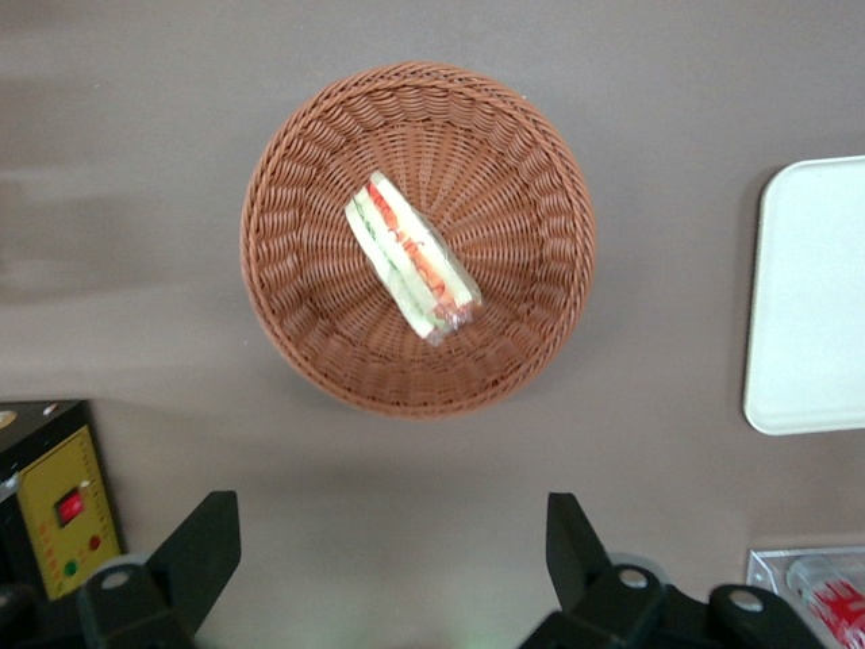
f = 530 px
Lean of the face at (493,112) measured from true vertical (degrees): 23
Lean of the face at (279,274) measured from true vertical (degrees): 28
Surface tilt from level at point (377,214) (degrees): 43
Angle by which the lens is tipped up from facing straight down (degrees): 16
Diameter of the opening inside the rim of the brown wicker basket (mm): 273
